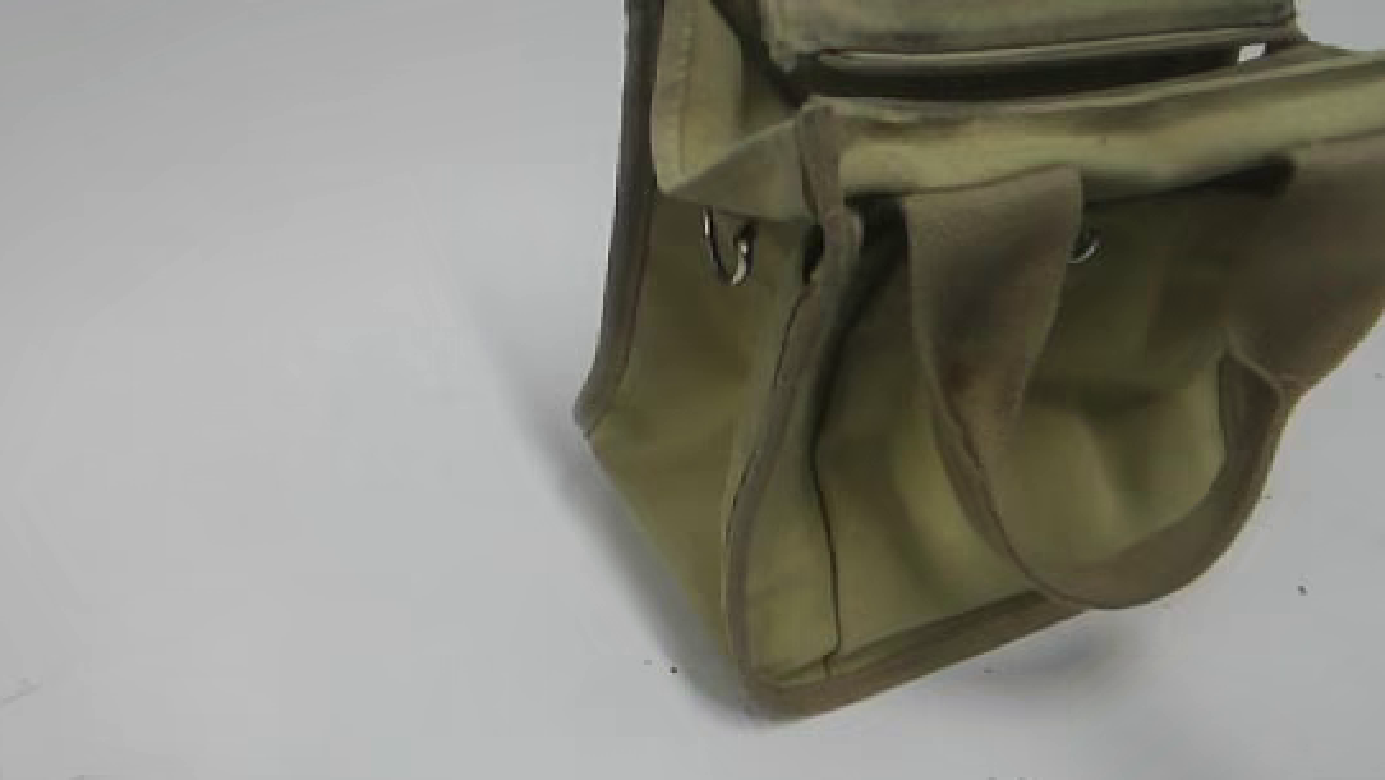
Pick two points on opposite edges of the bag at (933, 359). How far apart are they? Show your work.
Real size ≈ 18.7 cm
Endpoints: (594, 359), (1342, 359)
Apparent size = 1342 - 594 = 748 px
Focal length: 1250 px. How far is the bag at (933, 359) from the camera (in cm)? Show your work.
Depth = focal length * real size / apparent size = 1250 * 18.7 / 748 = 31.2 cm
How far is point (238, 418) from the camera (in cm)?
42.0
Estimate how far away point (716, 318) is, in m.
0.343
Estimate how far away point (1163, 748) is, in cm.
35.6
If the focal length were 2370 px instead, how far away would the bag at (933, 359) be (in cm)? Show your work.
Depth = focal length * real size / apparent size = 2370 * 18.7 / 748 = 59.2 cm
